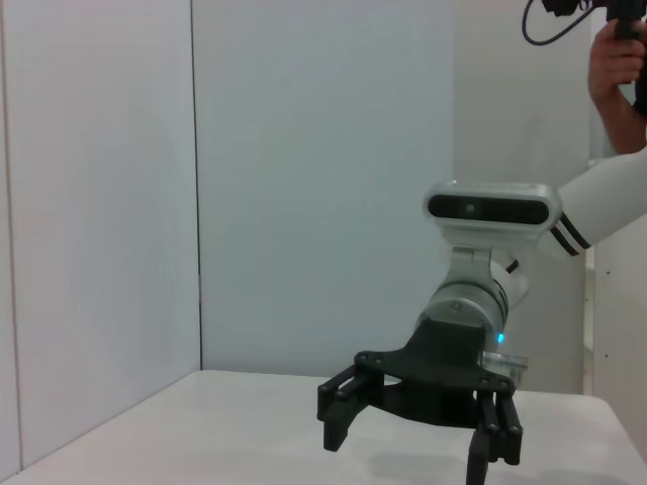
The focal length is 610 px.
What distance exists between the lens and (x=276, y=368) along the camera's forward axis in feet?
2.944

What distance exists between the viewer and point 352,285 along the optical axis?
86.4 centimetres

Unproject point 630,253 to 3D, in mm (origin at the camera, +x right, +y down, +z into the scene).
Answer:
(633, 16, 1256)

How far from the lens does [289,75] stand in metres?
0.848

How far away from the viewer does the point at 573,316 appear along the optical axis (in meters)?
1.049

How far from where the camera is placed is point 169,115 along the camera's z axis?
0.812 meters

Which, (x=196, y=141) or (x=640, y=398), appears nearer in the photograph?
(x=196, y=141)

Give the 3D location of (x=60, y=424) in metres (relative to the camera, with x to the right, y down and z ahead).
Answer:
(-0.268, 0.188, 0.649)

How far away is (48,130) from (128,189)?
14.3cm

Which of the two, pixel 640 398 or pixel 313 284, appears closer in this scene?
pixel 313 284

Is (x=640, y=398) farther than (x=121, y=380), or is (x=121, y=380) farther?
(x=640, y=398)

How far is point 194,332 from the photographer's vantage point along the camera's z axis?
2.941 feet

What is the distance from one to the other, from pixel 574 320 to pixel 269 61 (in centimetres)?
66.1

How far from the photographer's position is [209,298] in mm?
896

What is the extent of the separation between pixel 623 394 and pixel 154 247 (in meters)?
1.032

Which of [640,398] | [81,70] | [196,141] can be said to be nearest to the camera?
[81,70]

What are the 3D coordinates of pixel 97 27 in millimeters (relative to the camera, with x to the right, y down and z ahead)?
(-236, -234, 669)

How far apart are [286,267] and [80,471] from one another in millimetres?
374

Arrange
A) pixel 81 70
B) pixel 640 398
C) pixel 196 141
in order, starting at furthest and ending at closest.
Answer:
pixel 640 398 > pixel 196 141 > pixel 81 70

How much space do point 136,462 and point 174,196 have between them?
348 millimetres

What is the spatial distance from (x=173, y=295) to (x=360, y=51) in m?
0.415

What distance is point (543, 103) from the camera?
1.054 m

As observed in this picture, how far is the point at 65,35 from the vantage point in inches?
24.44
